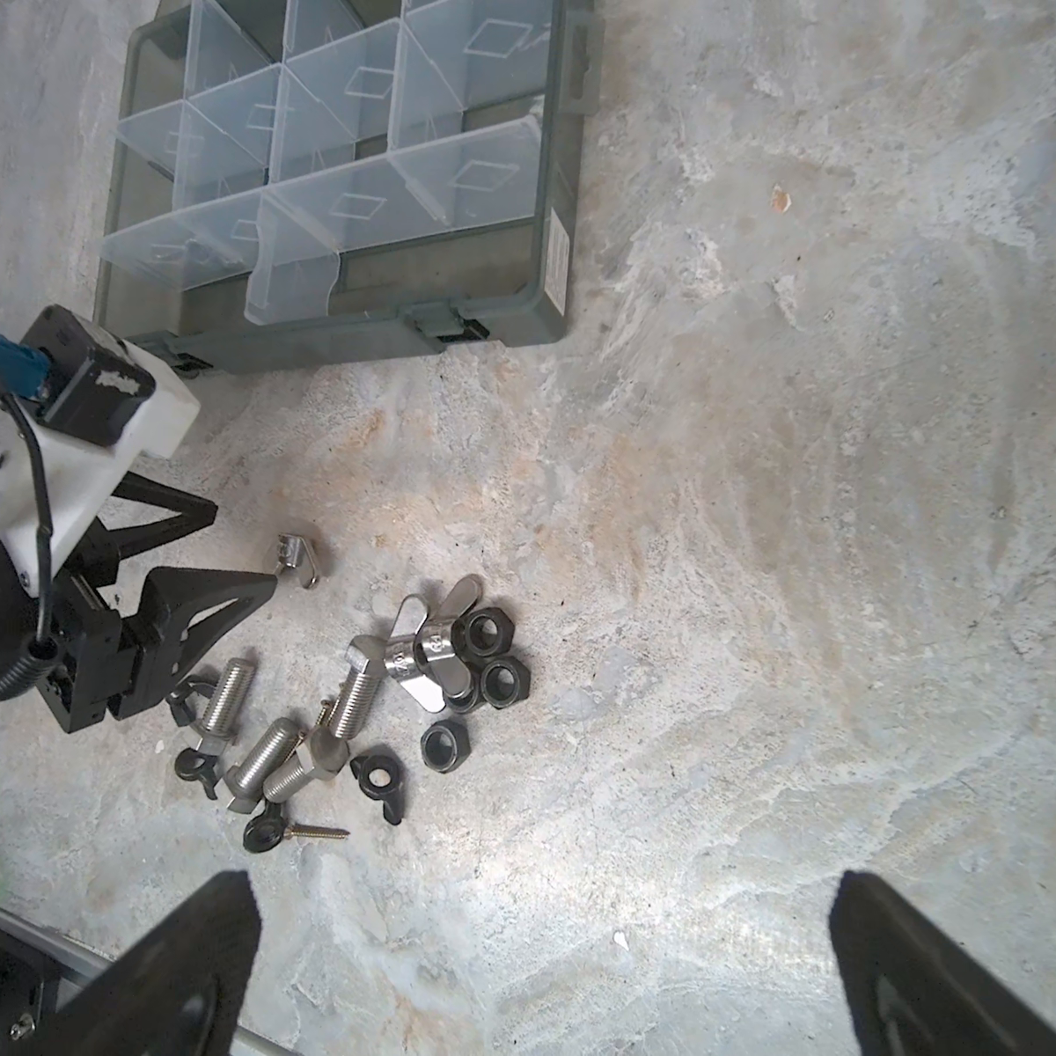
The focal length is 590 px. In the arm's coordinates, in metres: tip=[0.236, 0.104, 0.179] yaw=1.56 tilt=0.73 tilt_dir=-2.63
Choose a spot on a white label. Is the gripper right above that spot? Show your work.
White label: at (554, 280)
Going straight down, the gripper lands at: (699, 754)
Offset right in the image: about -0.048 m
Offset up in the image: about 0.189 m
Image right, in the arm's axes = (cos(yaw), sin(yaw)) = (cos(1.56), sin(1.56)) = (0.011, 1.000)
Image up, in the arm's axes = (-sin(yaw), cos(yaw)) = (-1.000, 0.011)
Move = offset right * image right + offset up * image up = -0.048 * (0.011, 1.000) + 0.189 * (-1.000, 0.011) = (-0.190, -0.046) m
New position = tip + move = (0.236, 0.104) + (-0.190, -0.046) = (0.046, 0.058) m
Length of the move = sqrt((-0.190)^2 + (-0.046)^2) = 0.195 m
Lined up (within 0.02 m)? 0.195 >= 0.02, so no
